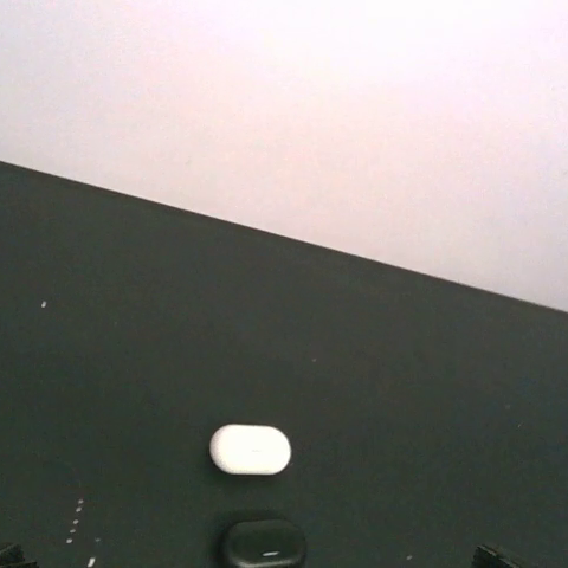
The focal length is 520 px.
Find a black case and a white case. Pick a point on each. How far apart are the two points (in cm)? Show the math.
Black case: pixel (263, 546), depth ~ 37.6 cm
White case: pixel (250, 450), depth ~ 41.0 cm
Difference in the image plane ~ 6.1 cm
Depth difference = 41.0 - 37.6 = 3.4 cm
Straight-line distance = sqrt(difference in the image plane**2 + depth difference**2) = sqrt(6.1**2 + 3.4**2) = 7.0 cm
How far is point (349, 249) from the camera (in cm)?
71.2
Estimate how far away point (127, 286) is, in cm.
51.7
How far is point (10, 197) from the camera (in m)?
0.553
